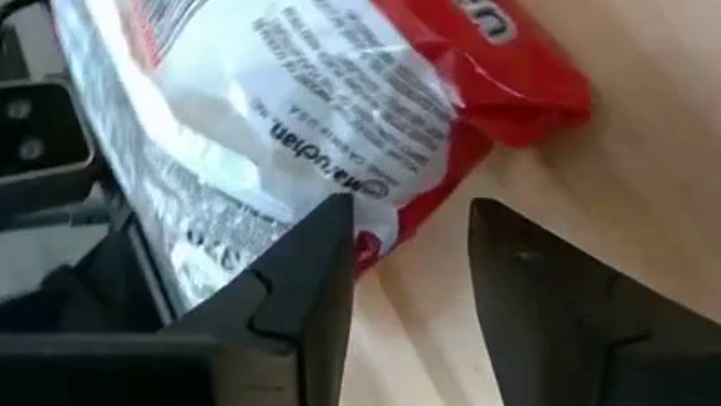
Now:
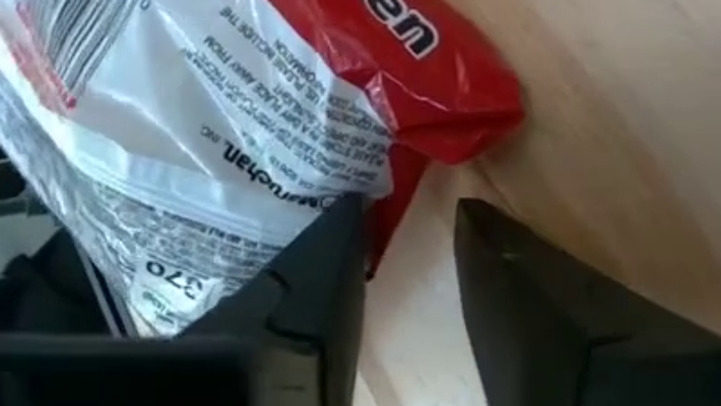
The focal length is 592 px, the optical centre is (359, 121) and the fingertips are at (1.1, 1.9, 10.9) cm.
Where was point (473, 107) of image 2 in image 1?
[542, 98]
